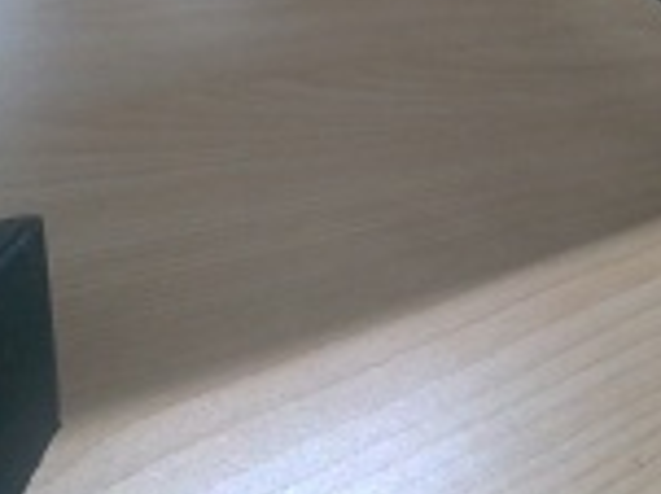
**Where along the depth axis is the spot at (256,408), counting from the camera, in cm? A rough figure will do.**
23

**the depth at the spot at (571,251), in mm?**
305

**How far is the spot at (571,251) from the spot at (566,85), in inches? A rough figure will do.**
4

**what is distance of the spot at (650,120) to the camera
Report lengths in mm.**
378

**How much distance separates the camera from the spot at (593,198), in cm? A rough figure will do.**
33

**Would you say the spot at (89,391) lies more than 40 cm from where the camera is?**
nope

